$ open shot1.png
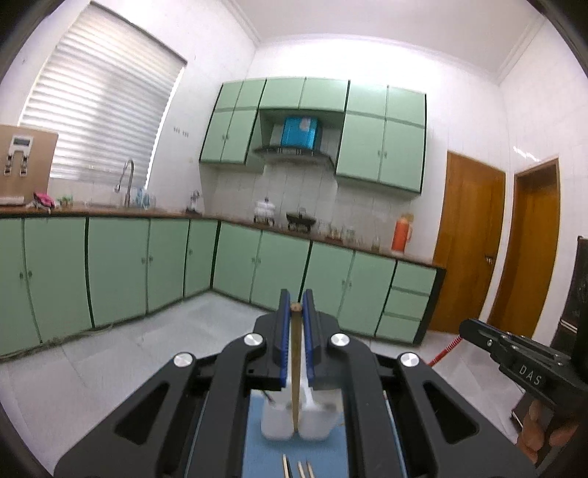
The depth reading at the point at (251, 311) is 202cm.
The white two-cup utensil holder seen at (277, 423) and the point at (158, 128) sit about 233cm from each other.
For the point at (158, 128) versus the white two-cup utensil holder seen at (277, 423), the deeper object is the point at (158, 128).
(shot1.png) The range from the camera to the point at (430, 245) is 214cm.
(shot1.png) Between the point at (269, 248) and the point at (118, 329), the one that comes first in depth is the point at (118, 329).
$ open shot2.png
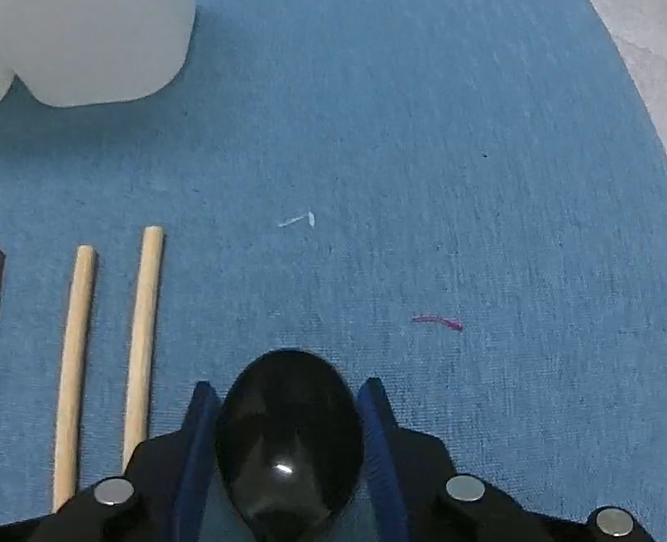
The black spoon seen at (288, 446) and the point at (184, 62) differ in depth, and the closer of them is the black spoon seen at (288, 446).
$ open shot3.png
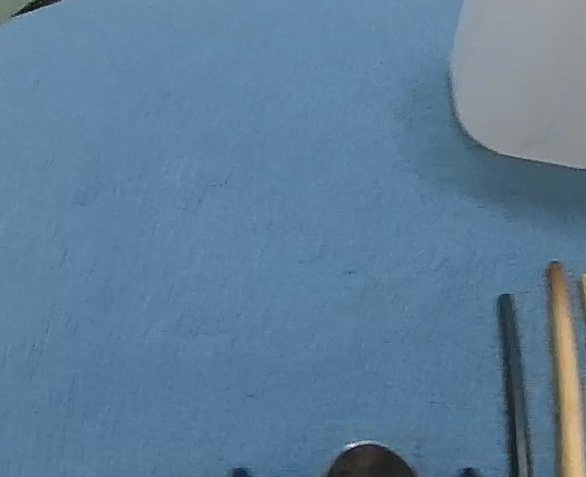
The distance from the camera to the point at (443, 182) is 18cm.
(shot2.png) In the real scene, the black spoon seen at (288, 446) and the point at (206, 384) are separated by 3cm, point to point.
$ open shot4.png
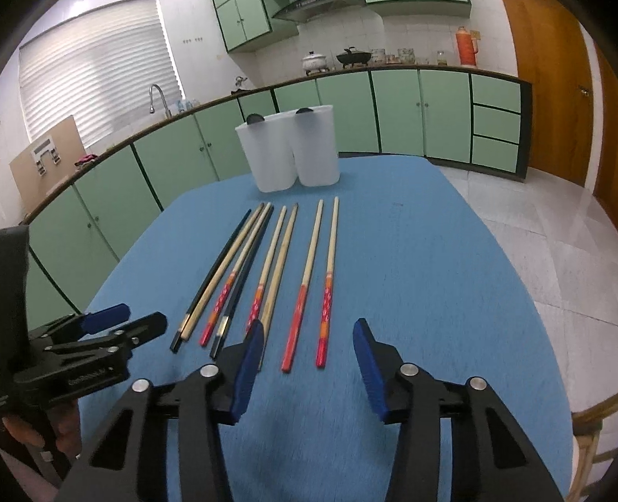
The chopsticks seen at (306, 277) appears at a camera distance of 22cm.
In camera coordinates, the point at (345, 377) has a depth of 14cm.
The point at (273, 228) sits 31cm from the camera.
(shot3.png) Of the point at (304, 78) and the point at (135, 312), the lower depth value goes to the point at (135, 312).
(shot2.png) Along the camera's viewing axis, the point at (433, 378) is 13cm out.
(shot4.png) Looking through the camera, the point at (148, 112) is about 144cm away.
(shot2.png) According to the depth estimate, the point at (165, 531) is 7cm from the camera.
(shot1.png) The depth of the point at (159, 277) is 149cm.
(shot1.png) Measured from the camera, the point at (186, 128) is 201cm away.
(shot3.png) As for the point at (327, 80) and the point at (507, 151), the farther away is the point at (327, 80).
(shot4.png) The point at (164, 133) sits 123cm from the camera.
